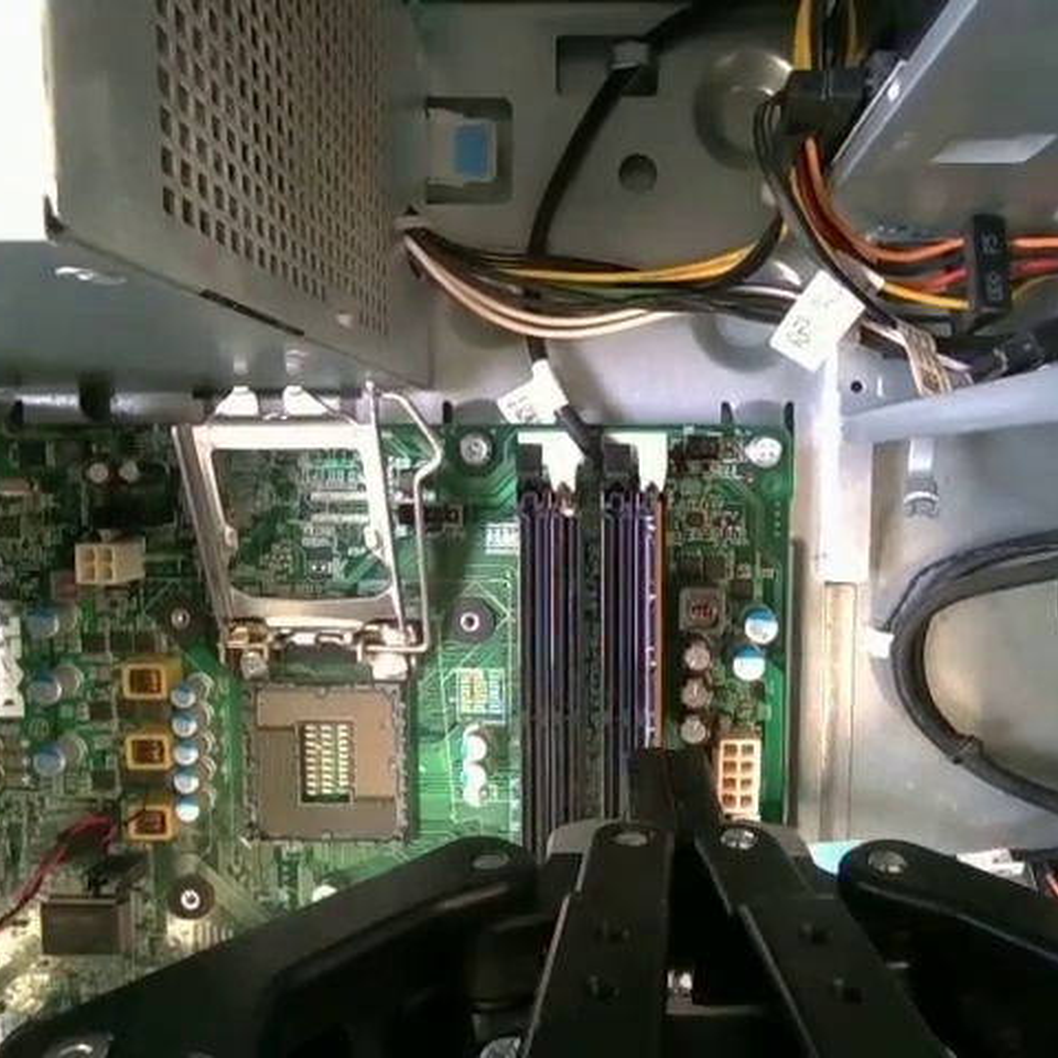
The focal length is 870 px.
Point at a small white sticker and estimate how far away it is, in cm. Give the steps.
Pixel: (827, 309)
Endpoints: (791, 358), (844, 287)
Apparent size = √((844 - 791)² + (358 - 287)²) = 89 px
Actual size ≈ 1.8 cm
Depth = focal length · actual size / apparent size = 870 · 1.8 / 89 = 17.6 cm
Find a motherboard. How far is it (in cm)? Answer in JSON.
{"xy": [135, 781], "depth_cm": 22.3}
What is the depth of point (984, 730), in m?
0.238
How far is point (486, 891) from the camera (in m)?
0.102
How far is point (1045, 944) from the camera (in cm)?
8.9
